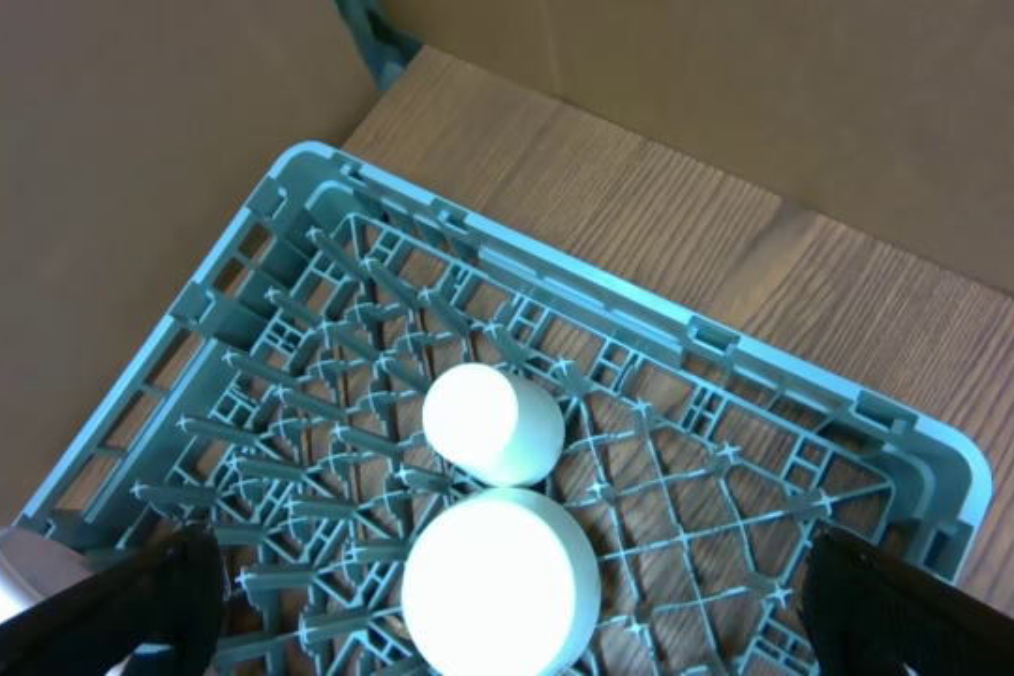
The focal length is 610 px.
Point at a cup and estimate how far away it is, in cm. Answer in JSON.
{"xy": [494, 417], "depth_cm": 34.2}
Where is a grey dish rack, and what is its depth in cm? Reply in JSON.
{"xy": [819, 472], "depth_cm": 39.1}
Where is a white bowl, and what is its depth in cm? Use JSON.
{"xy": [496, 583], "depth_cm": 33.7}
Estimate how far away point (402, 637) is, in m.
0.41
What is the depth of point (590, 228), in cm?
50.0
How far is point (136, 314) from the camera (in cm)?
50.1
